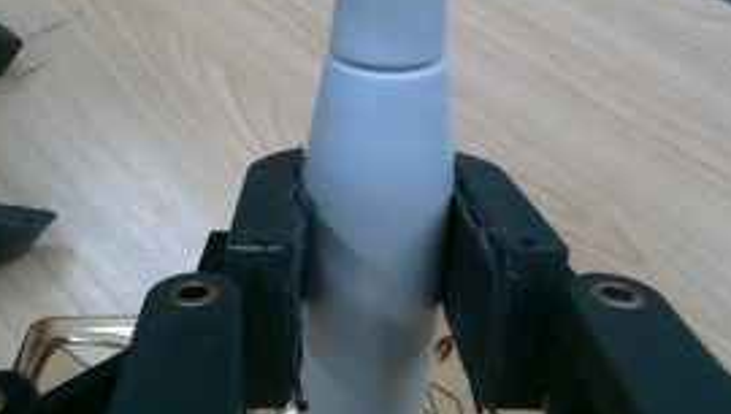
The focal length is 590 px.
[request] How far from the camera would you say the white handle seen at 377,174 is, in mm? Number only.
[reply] 85
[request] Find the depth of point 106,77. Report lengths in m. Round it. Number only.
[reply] 0.26
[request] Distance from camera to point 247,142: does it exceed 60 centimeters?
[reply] No.
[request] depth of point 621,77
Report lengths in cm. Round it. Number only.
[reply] 29
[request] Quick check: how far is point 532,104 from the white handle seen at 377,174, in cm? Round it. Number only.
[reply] 21
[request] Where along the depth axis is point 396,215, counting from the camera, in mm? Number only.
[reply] 87
